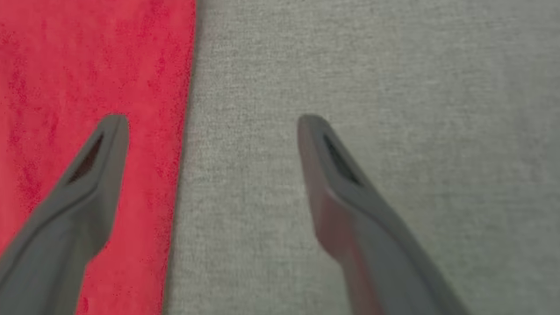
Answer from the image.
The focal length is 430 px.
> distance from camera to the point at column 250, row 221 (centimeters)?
Looks like 16 cm.
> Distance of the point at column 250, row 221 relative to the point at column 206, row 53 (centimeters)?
I get 8 cm.
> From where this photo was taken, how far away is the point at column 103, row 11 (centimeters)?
About 20 cm from the camera.
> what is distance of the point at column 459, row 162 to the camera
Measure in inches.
Its depth is about 7 in.
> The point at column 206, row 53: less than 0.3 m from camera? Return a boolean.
true
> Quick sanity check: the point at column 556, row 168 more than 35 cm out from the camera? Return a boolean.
false
